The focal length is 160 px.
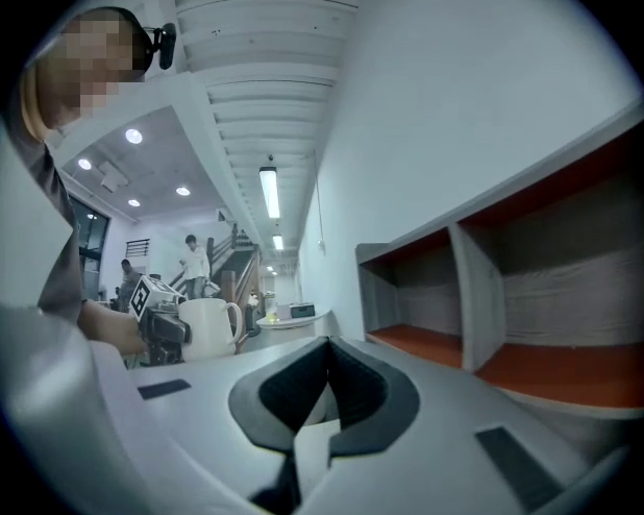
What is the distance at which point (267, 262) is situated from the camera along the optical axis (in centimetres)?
453.2

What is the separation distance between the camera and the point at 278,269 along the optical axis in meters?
4.59

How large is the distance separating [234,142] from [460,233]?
2202mm

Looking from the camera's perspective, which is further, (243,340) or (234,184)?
(243,340)

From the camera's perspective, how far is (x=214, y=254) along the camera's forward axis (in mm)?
4090

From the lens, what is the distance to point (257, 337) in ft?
10.08

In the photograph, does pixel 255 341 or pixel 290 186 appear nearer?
pixel 290 186

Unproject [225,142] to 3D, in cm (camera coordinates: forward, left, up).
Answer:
(143.3, 112.6, 133.5)

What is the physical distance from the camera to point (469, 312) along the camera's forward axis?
5.68 inches

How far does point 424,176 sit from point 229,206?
281.4 centimetres

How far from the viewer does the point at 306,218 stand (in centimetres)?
263.4

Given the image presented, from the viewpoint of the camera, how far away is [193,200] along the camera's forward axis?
17.347 ft

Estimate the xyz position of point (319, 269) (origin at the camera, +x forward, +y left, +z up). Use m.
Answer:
(1.807, 0.030, -0.139)

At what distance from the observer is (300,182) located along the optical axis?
238.0 centimetres

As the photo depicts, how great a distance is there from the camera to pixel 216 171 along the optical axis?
62.45 inches

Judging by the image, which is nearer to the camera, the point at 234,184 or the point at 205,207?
the point at 234,184

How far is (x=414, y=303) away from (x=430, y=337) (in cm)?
12.1

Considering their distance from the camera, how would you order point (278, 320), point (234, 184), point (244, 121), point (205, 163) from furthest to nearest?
point (234, 184) > point (205, 163) > point (244, 121) > point (278, 320)

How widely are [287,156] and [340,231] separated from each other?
58.83 inches

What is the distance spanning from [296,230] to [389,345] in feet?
13.27

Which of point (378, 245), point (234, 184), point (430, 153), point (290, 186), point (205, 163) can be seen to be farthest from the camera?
point (290, 186)

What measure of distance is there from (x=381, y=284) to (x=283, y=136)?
1.91 m

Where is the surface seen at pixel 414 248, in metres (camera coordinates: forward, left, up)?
(0.305, -0.196, 0.019)
